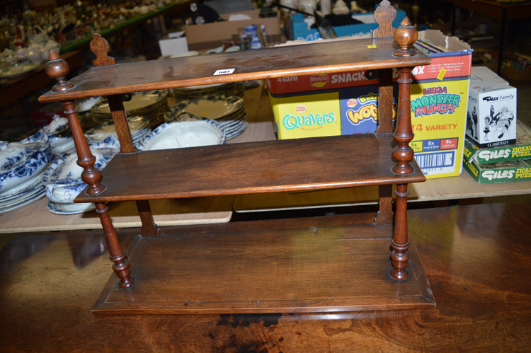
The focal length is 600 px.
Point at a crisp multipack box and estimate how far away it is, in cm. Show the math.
Location: (440, 103)
Edges: (437, 177), (442, 34)
Apparent span = √((442 − 437)² + (177 − 34)²) = 143 px
Actual span ≈ 26.7 cm
Depth = focal length × actual span ÷ apparent span = 600 × 26.7 ÷ 143 = 112.0 cm
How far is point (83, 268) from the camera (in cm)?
116.6
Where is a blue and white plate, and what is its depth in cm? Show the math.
Location: (183, 135)
Edges: (139, 143), (224, 130)
Apparent span = √((224 − 139)² + (143 − 130)²) = 86 px
Actual span ≈ 18.7 cm
Depth = focal length × actual span ÷ apparent span = 600 × 18.7 ÷ 86 = 130.5 cm
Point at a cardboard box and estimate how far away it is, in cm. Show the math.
Location: (426, 103)
Edges: (270, 96), (466, 106)
Apparent span = √((466 − 270)² + (106 − 96)²) = 196 px
Actual span ≈ 37.0 cm
Depth = focal length × actual span ÷ apparent span = 600 × 37.0 ÷ 196 = 113.3 cm
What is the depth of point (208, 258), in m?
1.12
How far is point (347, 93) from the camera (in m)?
1.14
